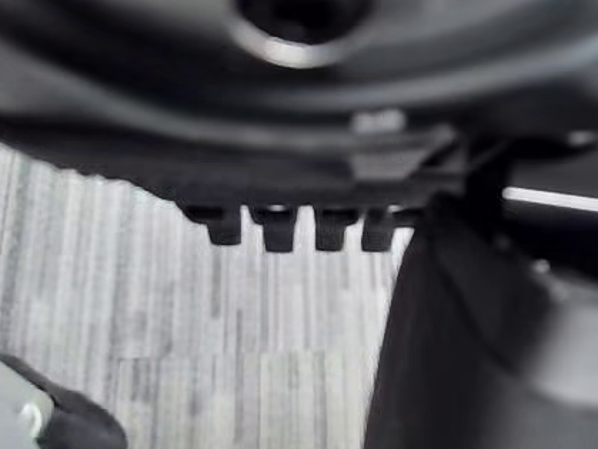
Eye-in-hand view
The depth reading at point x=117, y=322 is 54 cm.
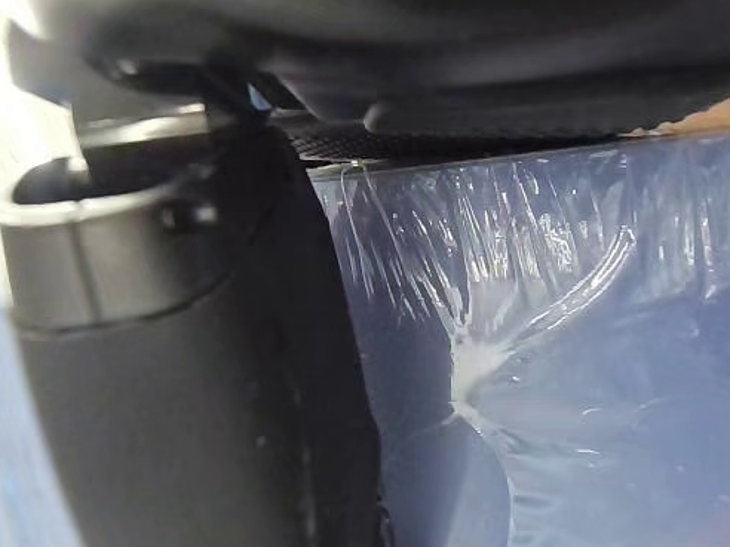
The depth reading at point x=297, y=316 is 7 cm.
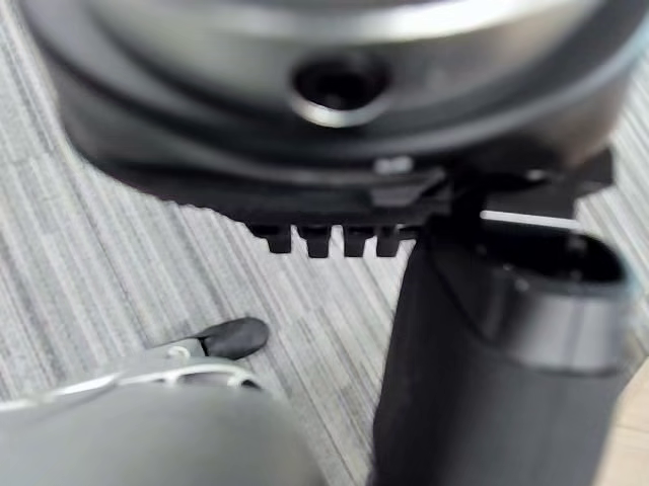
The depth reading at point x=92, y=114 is 5 cm.
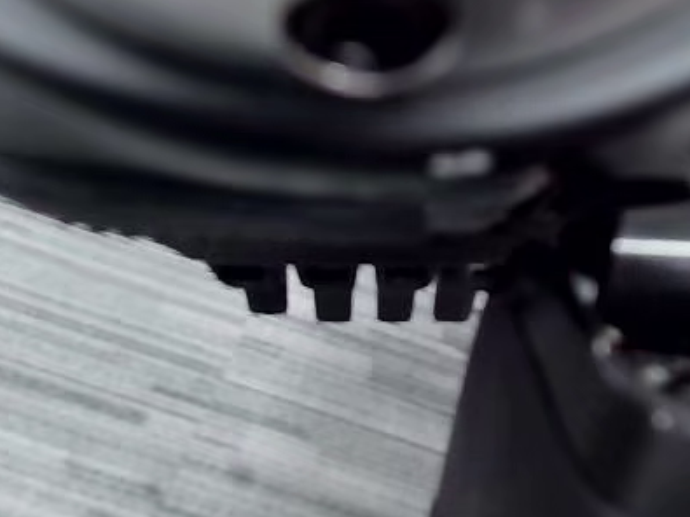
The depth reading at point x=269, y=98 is 5 cm.
